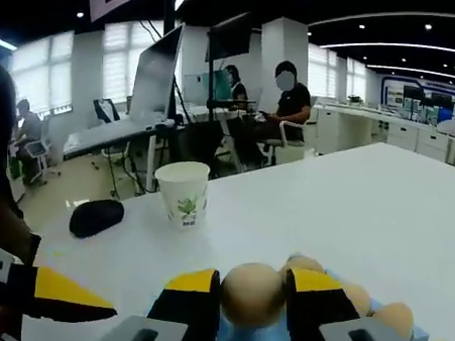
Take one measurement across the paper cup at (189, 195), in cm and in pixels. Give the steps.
Real size: about 5.6 cm
Edge pixels: (162, 195), (206, 195)
Apparent size = 206 - 162 = 44 px
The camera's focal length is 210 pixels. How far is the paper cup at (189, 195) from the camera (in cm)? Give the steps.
Depth = focal length * real size / apparent size = 210 * 5.6 / 44 = 26.7 cm
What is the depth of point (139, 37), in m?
3.35
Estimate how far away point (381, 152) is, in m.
0.69
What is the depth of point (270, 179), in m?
0.46
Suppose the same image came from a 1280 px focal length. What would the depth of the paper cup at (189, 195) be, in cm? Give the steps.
Depth = focal length * real size / apparent size = 1280 * 5.6 / 44 = 162.9 cm
